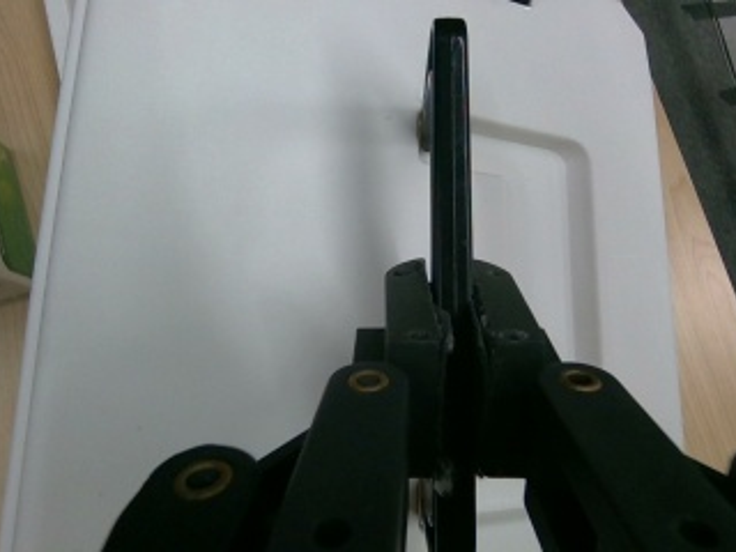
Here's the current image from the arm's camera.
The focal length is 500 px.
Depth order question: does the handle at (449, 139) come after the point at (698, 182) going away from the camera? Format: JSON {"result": false}
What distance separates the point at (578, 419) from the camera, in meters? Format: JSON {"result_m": 0.062}
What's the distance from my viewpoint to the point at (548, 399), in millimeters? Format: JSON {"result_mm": 67}
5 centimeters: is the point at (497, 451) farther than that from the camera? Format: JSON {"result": true}
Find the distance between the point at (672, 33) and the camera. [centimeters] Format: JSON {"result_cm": 124.9}
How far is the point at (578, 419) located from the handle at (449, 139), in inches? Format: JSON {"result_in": 2.3}
